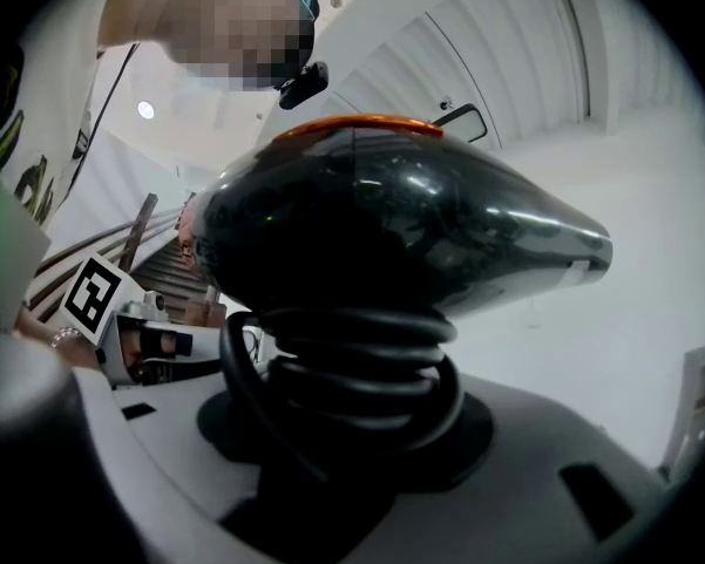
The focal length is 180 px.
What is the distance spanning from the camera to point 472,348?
0.926 metres

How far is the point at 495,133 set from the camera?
0.798 metres

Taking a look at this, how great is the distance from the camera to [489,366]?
82.1 centimetres

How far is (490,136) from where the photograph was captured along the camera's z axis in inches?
33.00

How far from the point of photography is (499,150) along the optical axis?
897mm

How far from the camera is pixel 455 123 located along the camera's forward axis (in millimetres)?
599

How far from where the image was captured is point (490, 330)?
86.8 cm

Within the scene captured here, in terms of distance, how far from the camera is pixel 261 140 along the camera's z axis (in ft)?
2.998

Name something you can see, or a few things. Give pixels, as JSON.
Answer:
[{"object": "hair dryer", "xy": [380, 211]}]
